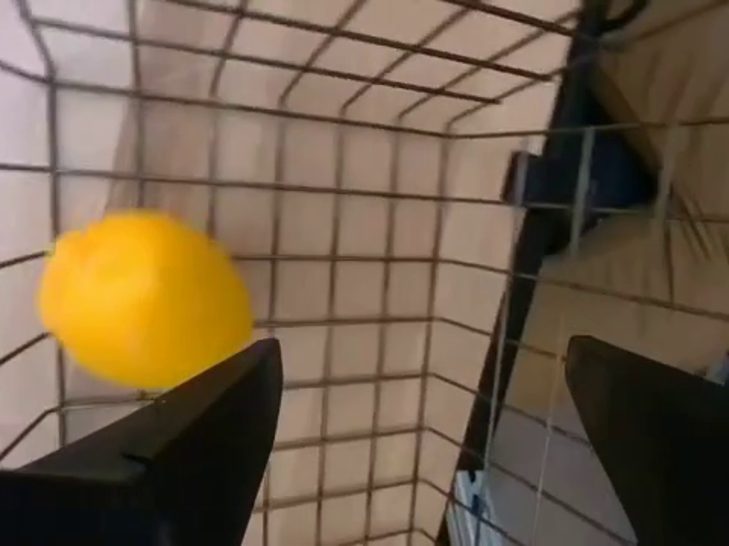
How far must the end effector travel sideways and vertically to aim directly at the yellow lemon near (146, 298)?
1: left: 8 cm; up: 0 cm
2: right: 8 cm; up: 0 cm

1: left: 8 cm; up: 0 cm

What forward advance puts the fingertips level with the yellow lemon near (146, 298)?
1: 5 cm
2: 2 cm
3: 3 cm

3: 3 cm

